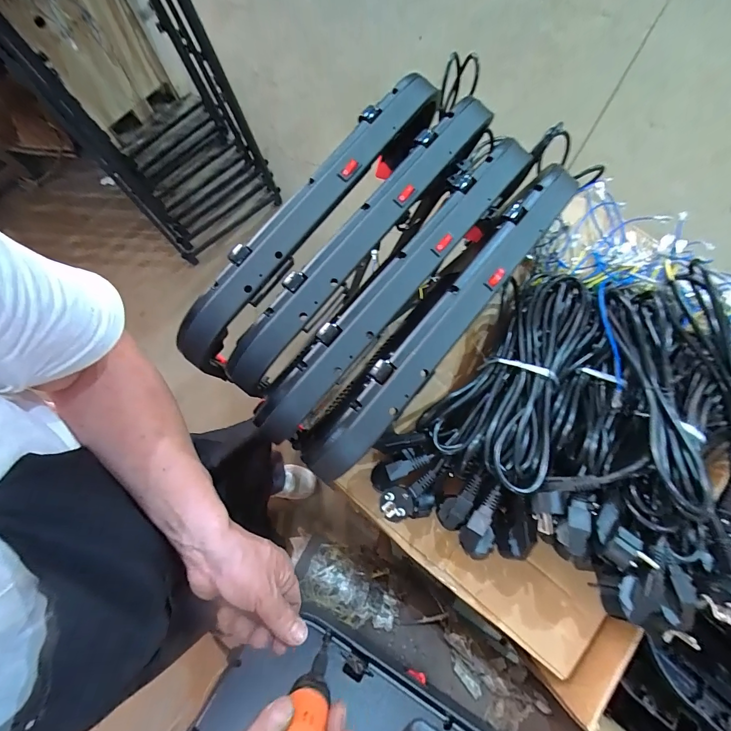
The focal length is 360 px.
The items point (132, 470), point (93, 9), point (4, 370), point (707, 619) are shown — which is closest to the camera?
point (4, 370)

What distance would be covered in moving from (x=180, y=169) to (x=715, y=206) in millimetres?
2283

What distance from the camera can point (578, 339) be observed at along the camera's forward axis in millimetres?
434

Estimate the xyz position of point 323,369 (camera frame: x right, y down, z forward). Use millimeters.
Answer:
(-43, 4, 372)

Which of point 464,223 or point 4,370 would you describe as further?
point 464,223

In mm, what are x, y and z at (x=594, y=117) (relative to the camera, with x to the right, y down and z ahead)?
(890, -967, 1411)

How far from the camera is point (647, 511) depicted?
1.142 feet

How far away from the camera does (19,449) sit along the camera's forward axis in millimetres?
236

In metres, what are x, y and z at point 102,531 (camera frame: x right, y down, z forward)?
(-0.209, 0.132, 0.288)

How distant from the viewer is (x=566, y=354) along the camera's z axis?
0.43m

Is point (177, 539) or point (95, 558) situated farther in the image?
point (177, 539)

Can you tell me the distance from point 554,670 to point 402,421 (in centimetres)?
31.8

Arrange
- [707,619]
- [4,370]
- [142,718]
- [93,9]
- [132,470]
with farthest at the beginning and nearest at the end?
1. [93,9]
2. [142,718]
3. [707,619]
4. [132,470]
5. [4,370]

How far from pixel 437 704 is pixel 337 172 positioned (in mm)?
616

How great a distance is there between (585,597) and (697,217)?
1.75 meters

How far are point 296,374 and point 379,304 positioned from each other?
11.3 centimetres

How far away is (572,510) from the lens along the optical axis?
1.156 ft

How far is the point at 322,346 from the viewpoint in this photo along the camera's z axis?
37.0 centimetres

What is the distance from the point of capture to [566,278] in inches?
16.58

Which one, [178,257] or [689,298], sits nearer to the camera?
[689,298]

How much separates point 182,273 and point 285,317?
138.9 cm

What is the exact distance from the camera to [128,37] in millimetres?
1576

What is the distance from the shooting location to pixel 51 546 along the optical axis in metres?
0.24
